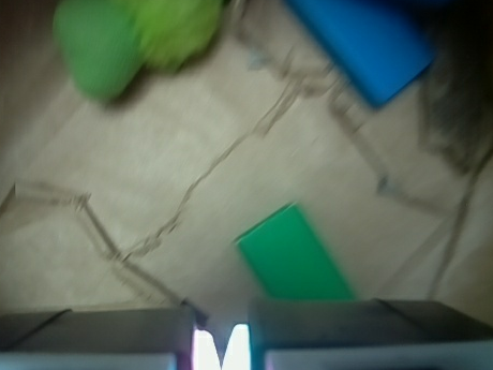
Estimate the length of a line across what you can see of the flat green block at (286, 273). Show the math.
True size: about 3.0 cm
Edges: (264, 288), (325, 248)
Apparent size = sqrt((325 - 264)^2 + (288 - 248)^2) = 73 px
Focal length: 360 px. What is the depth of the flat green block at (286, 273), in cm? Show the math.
Distance from the camera = focal length * true size / apparent size = 360 * 3.0 / 73 = 14.8 cm
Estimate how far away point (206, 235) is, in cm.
15.9
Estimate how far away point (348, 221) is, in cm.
15.6
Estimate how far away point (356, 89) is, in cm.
14.9
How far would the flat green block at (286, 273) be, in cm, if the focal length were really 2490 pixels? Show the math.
Distance from the camera = focal length * true size / apparent size = 2490 * 3.0 / 73 = 102.3 cm
